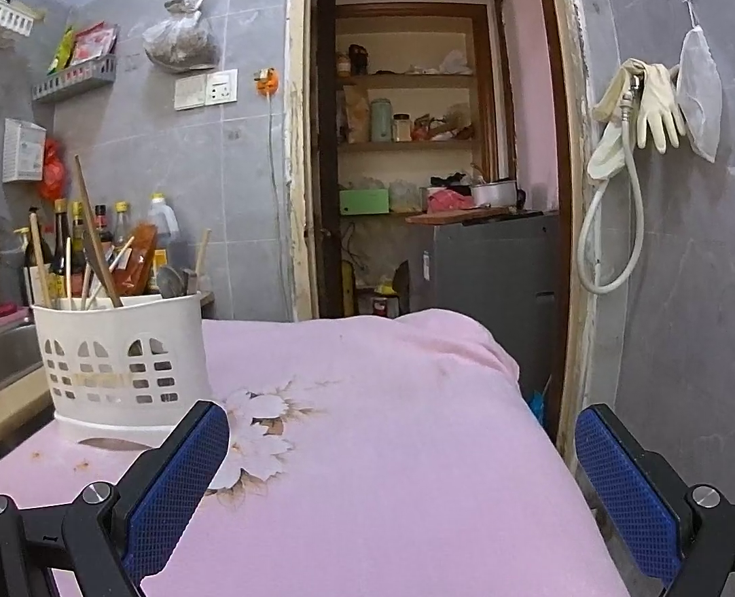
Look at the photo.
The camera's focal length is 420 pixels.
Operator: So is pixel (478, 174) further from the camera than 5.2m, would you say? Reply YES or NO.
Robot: NO
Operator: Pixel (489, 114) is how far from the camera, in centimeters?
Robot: Depth: 199.9cm.
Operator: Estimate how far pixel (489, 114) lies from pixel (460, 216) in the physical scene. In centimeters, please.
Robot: My estimate is 104.0cm.
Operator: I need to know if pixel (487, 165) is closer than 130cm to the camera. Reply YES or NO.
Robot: NO
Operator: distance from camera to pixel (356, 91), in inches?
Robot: Approximately 82.4in.
